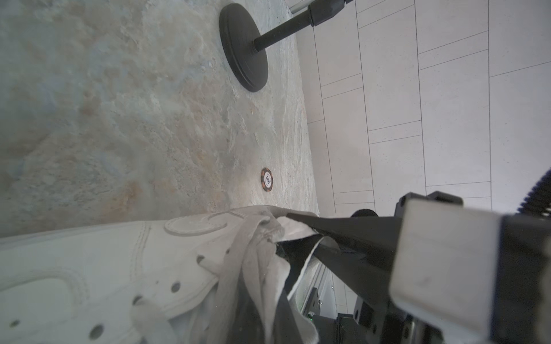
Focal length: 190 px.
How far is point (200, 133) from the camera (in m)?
0.21
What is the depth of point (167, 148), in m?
0.18
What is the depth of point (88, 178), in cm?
12.6
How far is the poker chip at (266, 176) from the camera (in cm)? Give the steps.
True size ≈ 3.9 cm
Endpoints: (266, 168), (266, 191)
Size in the image = 191 − 168 = 23 px
Distance = focal length × true size ÷ size in the image = 190 × 3.9 ÷ 23 = 32.2 cm
